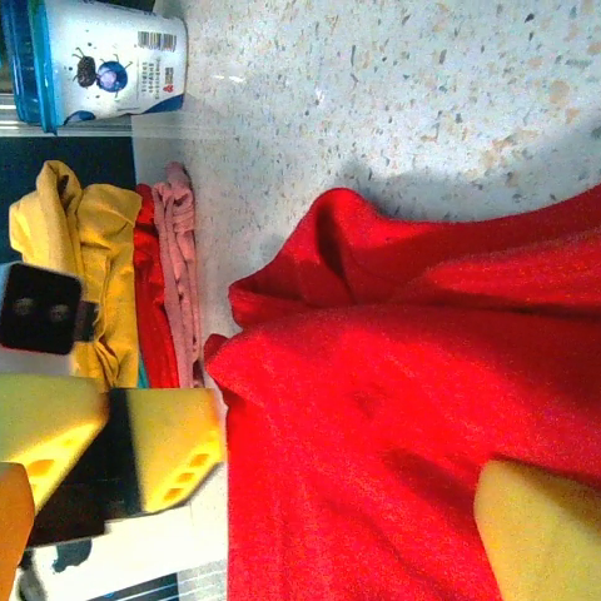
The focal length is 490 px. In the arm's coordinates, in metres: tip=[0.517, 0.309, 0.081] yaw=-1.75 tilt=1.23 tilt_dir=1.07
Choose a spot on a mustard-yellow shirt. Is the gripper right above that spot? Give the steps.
Mustard-yellow shirt: pixel (88, 251)
Where the gripper would land: (425, 452)
Offset right in the image ≈ -0.275 m
Offset up in the image ≈ 0.035 m
Image right, in the arm's axes = (cos(yaw), sin(yaw)) = (cos(-1.75), sin(-1.75)) = (-0.178, -0.984)
Image up, in the arm's axes = (-sin(yaw), cos(yaw)) = (0.984, -0.178)
Move = offset right · image right + offset up · image up = -0.275 · (-0.178, -0.984) + 0.035 · (0.984, -0.178) = (0.083, 0.264) m
Goal = tip + move = (0.517, 0.309) + (0.083, 0.264) = (0.600, 0.573) m
Length of the move = √(0.083² + 0.264²) = 0.277 m
Lined up (within 0.02 m)? 0.277 ≥ 0.02, so no
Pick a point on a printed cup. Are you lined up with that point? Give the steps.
Printed cup: pixel (100, 56)
Where the gripper would land: (425, 452)
Offset right in the image ≈ -0.262 m
Offset up in the image ≈ 0.159 m
Image right, in the arm's axes = (cos(yaw), sin(yaw)) = (cos(-1.75), sin(-1.75)) = (-0.178, -0.984)
Image up, in the arm's axes = (-sin(yaw), cos(yaw)) = (0.984, -0.178)
Move = offset right · image right + offset up · image up = -0.262 · (-0.178, -0.984) + 0.159 · (0.984, -0.178) = (0.203, 0.230) m
Goal = tip + move = (0.517, 0.309) + (0.203, 0.230) = (0.720, 0.539) m
Length of the move = √(0.203² + 0.230²) = 0.307 m
Lined up (within 0.02 m)? 0.307 ≥ 0.02, so no
